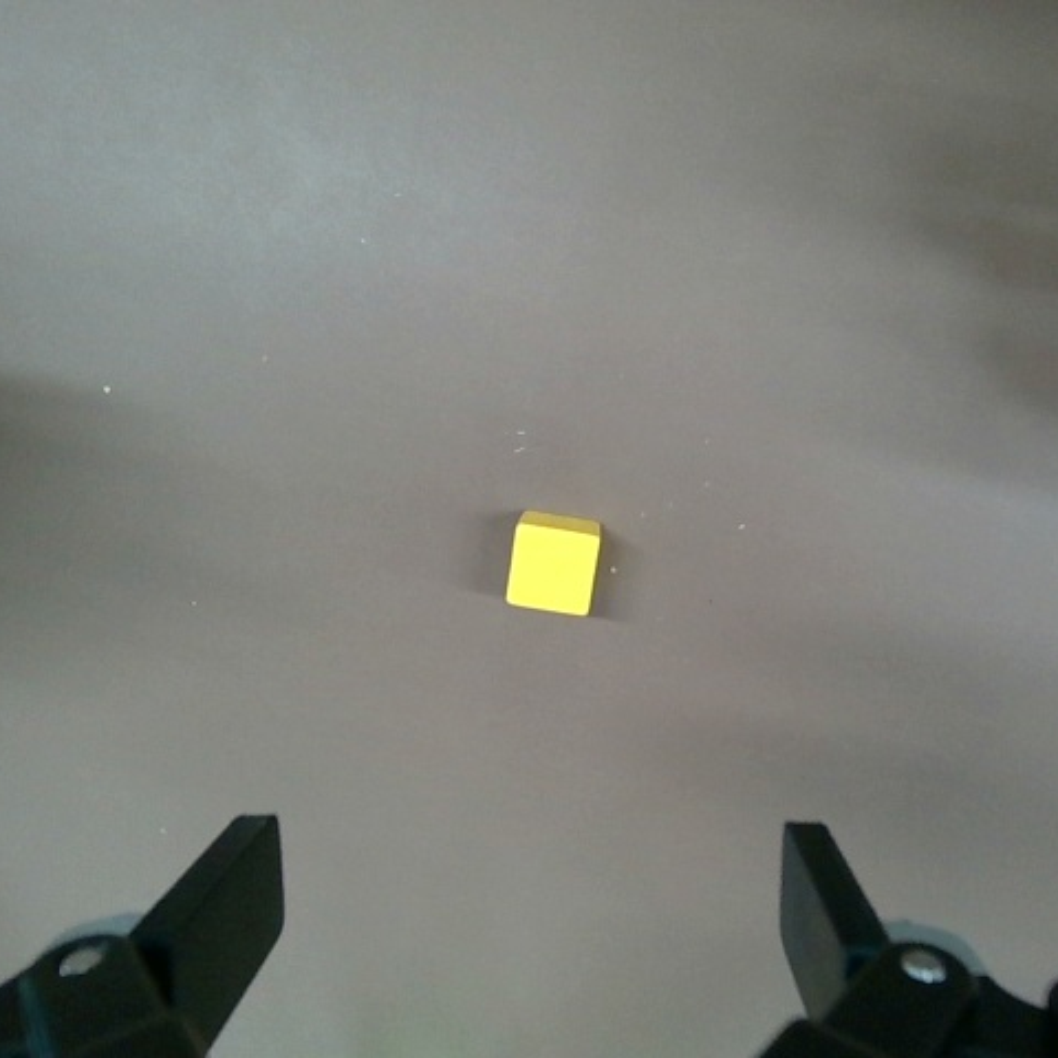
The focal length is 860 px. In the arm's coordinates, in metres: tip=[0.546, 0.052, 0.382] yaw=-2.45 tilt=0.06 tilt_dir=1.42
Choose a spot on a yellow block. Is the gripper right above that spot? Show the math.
Yellow block: at (554, 545)
Spot straight below the gripper: (598, 545)
Error right in the picture ≈ -0.025 m
Error up in the picture ≈ 0.000 m
Picture right, in the arm's axes = (cos(yaw), sin(yaw)) = (cos(-2.45), sin(-2.45)) = (-0.770, -0.638)
Picture up, in the arm's axes = (-sin(yaw), cos(yaw)) = (0.638, -0.770)
Move = error right · picture right + error up · picture up = -0.025 · (-0.770, -0.638) + 0.000 · (0.638, -0.770) = (0.019, 0.016) m
New position = tip + move = (0.546, 0.052) + (0.019, 0.016) = (0.565, 0.068) m
Distance to move = √(0.019² + 0.016²) = 0.025 m
Lined up (within 0.02 m)? 0.025 ≥ 0.02, so no
